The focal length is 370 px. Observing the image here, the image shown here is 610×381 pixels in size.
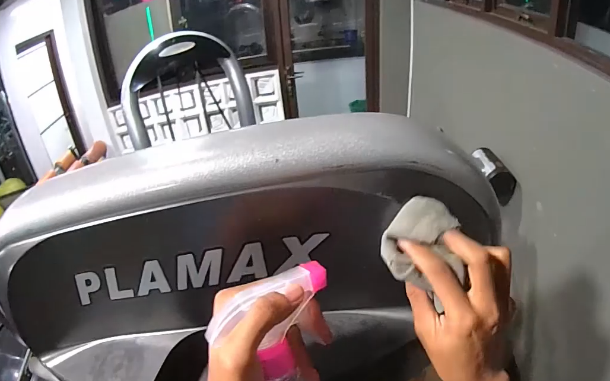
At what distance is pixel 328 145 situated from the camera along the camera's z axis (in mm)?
273

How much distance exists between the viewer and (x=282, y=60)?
8.034 ft

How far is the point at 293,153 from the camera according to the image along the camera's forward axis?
27.2 centimetres

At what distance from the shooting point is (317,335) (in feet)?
0.773

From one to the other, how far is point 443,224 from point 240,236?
16.5cm

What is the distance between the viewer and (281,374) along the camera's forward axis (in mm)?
226

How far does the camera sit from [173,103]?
104.96 inches

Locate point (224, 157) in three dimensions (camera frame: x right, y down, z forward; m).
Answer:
(-0.062, -0.026, 0.275)

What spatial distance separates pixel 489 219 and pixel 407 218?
0.109 metres

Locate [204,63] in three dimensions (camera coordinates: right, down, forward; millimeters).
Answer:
(-525, -642, 1712)

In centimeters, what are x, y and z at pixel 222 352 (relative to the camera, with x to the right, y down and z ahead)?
(-5.2, 9.2, 19.7)

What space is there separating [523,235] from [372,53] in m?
1.762

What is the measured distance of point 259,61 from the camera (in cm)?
314.1

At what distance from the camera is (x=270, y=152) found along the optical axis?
0.273m

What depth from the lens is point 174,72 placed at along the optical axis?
5.365ft
